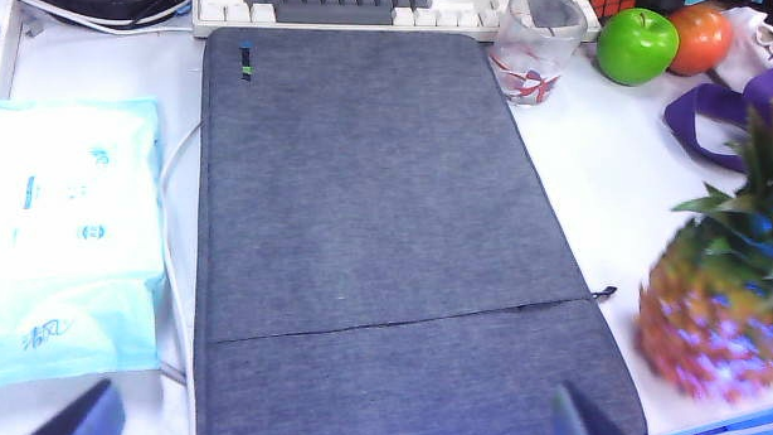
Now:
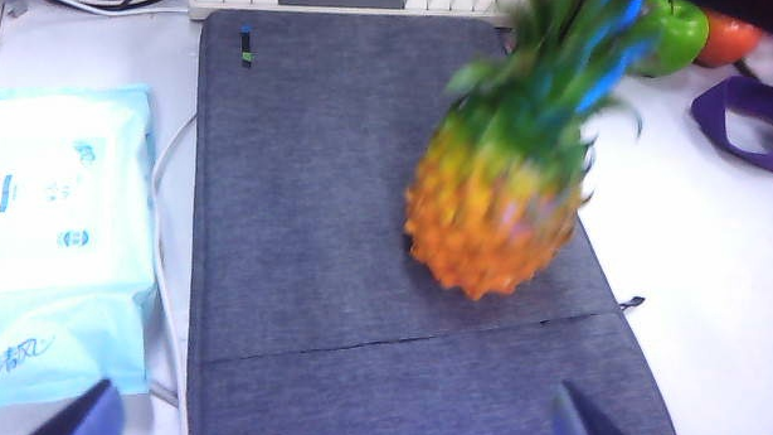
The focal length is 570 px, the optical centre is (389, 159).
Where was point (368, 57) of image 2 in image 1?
[359, 69]
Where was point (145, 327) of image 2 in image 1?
[156, 310]
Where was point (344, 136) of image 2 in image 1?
[336, 142]
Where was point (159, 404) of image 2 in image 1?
[168, 382]
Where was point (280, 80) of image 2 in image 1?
[277, 91]
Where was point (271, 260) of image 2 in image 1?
[269, 253]
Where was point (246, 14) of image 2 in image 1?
[245, 31]
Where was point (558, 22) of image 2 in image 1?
moved
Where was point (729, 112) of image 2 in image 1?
[699, 118]
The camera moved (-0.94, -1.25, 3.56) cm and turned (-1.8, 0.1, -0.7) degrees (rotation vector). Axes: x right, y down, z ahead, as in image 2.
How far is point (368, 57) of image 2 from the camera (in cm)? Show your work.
In image 1: (359, 69)
Lens distortion: small
Corrected for the turn = (359, 69) rotated by (1.8, -0.1, 0.7) degrees = (359, 50)
Parallax in x = 359 - 368 = -9 px, too small to triangulate
Depth by eye ≈ 49.7 cm
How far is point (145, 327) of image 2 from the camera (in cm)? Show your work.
In image 1: (156, 310)
Lens distortion: small
Corrected for the turn = (156, 310) rotated by (1.8, -0.1, 0.7) degrees = (155, 288)
Parallax in y = 288 - 327 = -39 px
Pixels from centre = 288 - 159 = 129 px
Depth = (focal length * move down - pixels from centre * move ahead) / parallax = (570 * (-1.25) - 129 * 3.56) / (-39) = (-712.5 - 459.24) / (-39) = -1171.74 / (-39) = 30.0 cm
